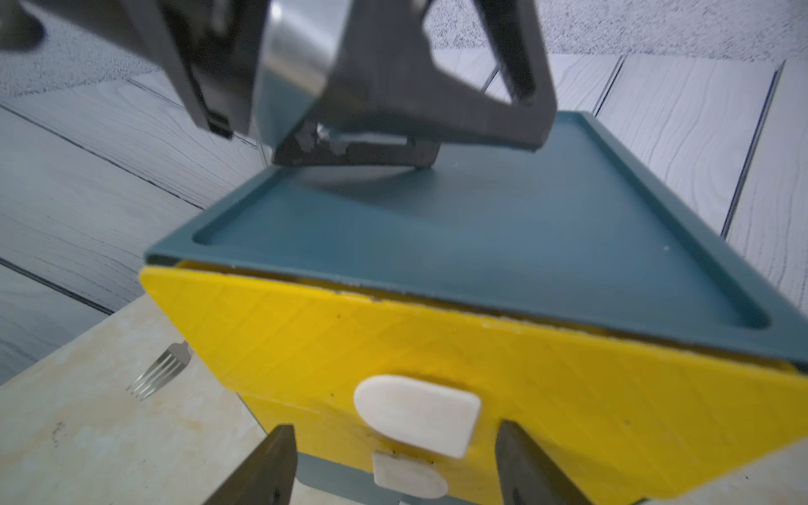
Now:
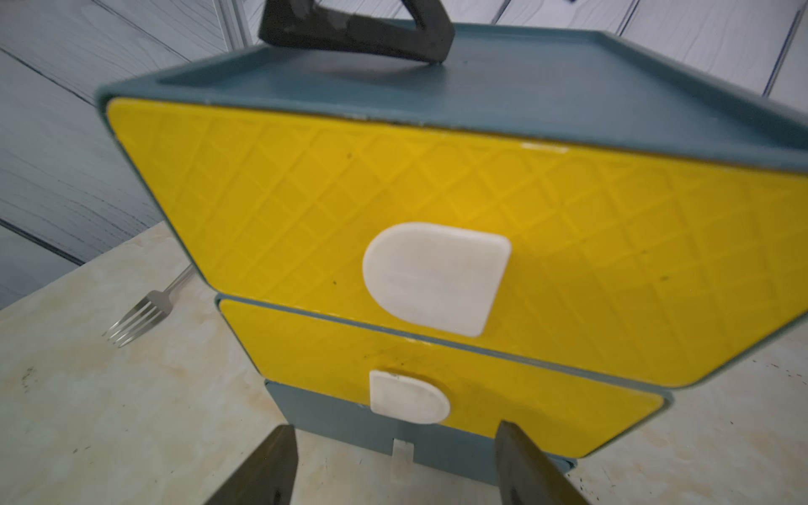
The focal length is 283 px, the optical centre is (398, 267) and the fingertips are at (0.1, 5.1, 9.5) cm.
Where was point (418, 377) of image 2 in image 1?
[417, 458]
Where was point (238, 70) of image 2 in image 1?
[256, 197]
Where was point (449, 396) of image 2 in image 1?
[446, 477]
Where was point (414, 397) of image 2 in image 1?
[414, 476]
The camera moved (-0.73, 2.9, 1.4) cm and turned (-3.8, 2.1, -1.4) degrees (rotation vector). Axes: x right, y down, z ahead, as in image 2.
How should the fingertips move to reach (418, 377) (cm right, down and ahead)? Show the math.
Same point in image 1: (417, 458)
Lens distortion: small, but non-square pixels can throw off triangulation
Estimated depth ≈ 12.9 cm
Right of the camera ≈ 0.9 cm
Down from the camera ≈ 4.7 cm
Offset = (right, down, depth) - fingertips = (0.9, 4.7, 12.9) - (0.1, 5.1, 9.5) = (0.8, -0.4, 3.4) cm
Would the fingertips close on that exact spot? no
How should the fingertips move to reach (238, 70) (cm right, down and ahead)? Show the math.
Same point in image 1: (256, 197)
Lens distortion: small
Corrected for the turn = (256, 197) rotated by (3.8, -2.1, 1.4) degrees = (242, 171)
Parallax in y = 171 - 70 = 101 px
Pixels from centre = 171 - 267 = -96 px
Depth = (focal length × move down - pixels from centre × move ahead) / parallax = (283 × 2.9 - (-96) × 1.4) / 101 = (820.7 - (-134.4)) / 101 = 955.1 / 101 = 9.5 cm
Right of the camera ≈ -5.3 cm
Down from the camera ≈ -6.2 cm
Offset = (right, down, depth) - fingertips = (-5.3, -6.2, 9.5) - (0.1, 5.1, 9.5) = (-5.4, -11.3, 0.0) cm
Would the fingertips close on that exact spot? no
